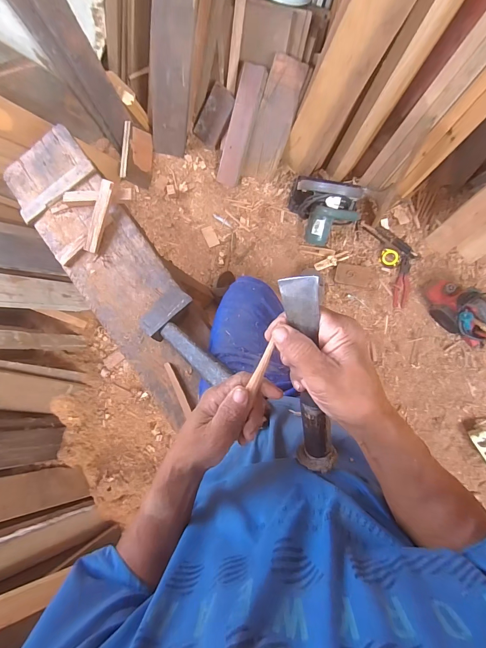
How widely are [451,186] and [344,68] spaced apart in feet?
1.982

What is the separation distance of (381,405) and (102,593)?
13.60 inches

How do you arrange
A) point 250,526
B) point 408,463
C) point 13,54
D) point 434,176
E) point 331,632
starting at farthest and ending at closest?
point 434,176 > point 13,54 > point 250,526 > point 408,463 > point 331,632

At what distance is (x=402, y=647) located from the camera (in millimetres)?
187

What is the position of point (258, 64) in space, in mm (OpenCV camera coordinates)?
(49, -854, 1143)

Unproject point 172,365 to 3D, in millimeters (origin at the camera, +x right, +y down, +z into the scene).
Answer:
(-147, 93, 650)

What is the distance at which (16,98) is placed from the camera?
1.081 metres

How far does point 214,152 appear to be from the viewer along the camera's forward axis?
1314mm

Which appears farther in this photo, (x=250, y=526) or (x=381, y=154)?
(x=381, y=154)

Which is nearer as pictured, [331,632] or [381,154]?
[331,632]

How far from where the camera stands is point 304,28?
1.086m

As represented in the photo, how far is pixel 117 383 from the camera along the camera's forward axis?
44.60 inches

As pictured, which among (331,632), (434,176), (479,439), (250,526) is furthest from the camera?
(434,176)

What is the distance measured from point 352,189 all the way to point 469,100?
0.348m

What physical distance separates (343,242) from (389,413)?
1099 millimetres

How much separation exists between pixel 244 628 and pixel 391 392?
1.179 m

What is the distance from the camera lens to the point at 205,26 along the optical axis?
1055 mm

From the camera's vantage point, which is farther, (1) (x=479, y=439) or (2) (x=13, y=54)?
(1) (x=479, y=439)

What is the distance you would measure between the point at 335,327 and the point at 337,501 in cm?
18.7

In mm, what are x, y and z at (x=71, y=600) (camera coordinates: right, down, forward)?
(-170, 276, 288)

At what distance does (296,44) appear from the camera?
111.3 centimetres

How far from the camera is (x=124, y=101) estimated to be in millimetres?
1174

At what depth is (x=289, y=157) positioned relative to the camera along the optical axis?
4.197ft
